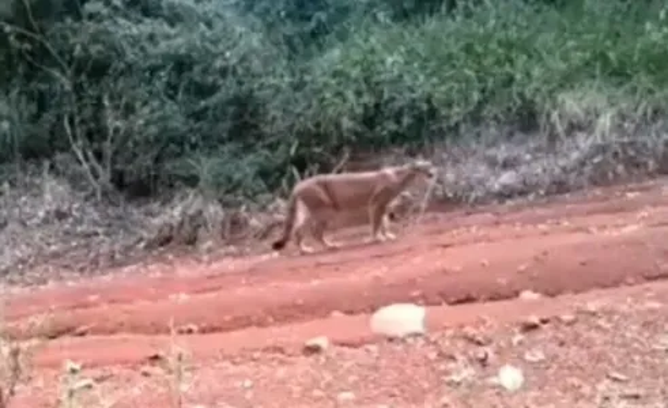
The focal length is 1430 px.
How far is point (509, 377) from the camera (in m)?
4.32
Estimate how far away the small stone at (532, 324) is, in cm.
495.5
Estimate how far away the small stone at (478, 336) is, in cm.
489.6
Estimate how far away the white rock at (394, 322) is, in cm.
523.0
